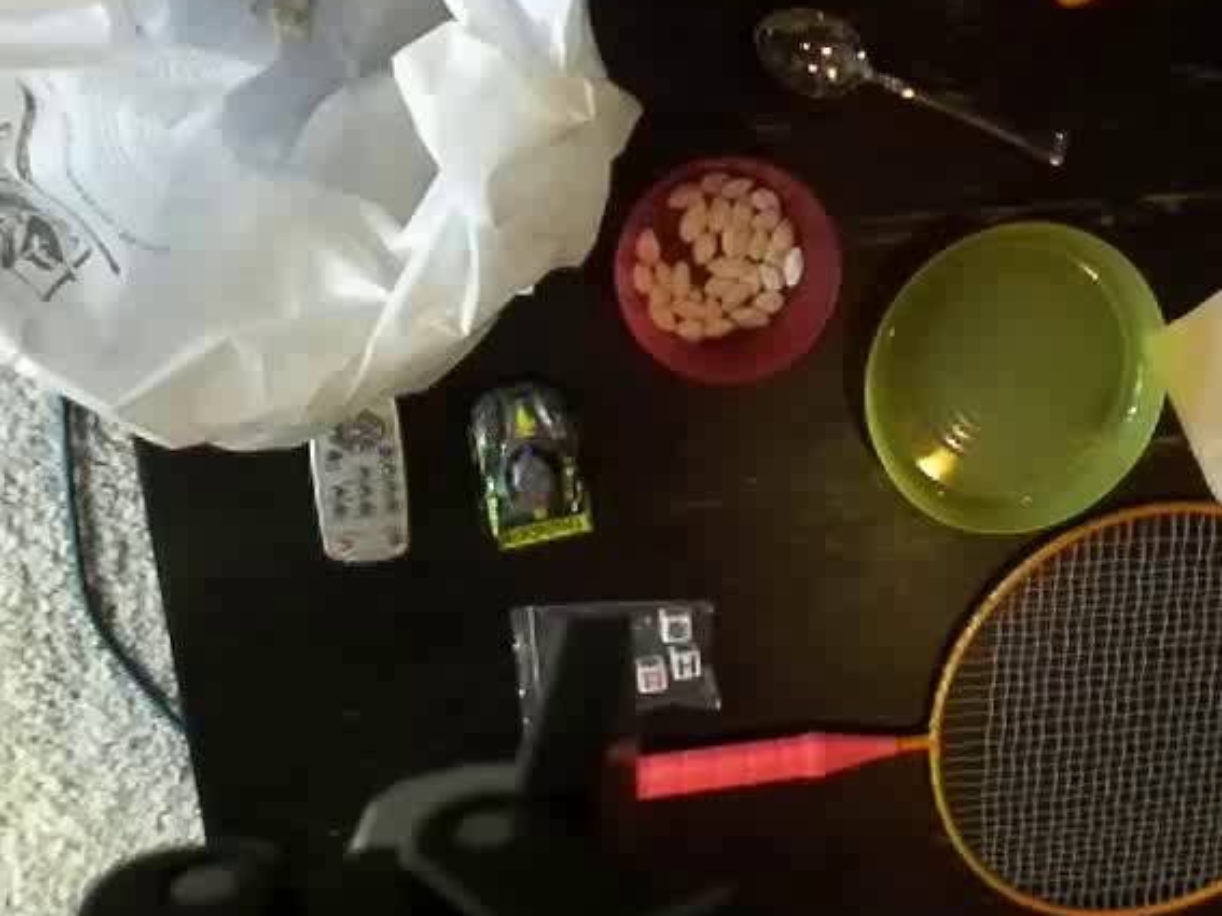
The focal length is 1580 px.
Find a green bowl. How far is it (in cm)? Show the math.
Pixel: (1009, 380)
Edges: (1014, 225), (1014, 531)
Span in pixels = 531 − 225 = 306 px
Actual span ≈ 18.7 cm
Distance = focal length × actual span ÷ span in pixels = 1580 × 18.7 ÷ 306 = 96.6 cm
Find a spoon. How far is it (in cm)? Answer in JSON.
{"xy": [809, 46], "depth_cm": 84.0}
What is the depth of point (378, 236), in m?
0.577
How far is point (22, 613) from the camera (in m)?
1.306
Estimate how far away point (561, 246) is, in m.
0.579
